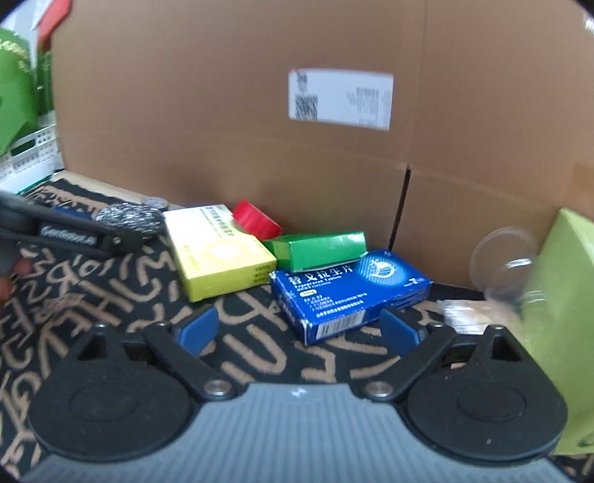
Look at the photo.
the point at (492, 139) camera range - 6.0 inches
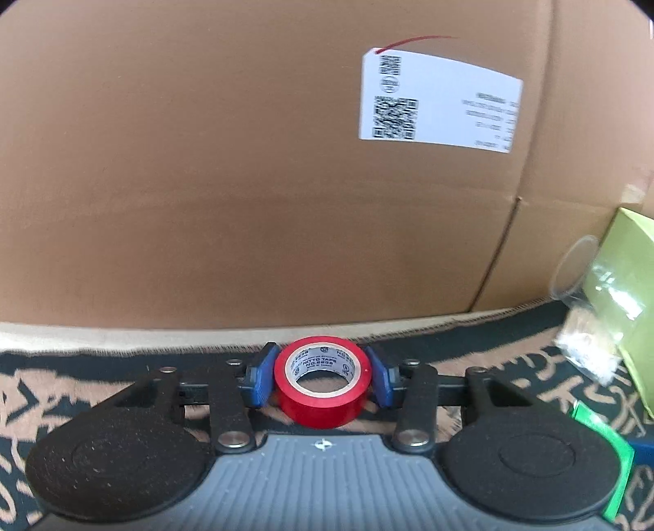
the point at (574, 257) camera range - 7.1 inches
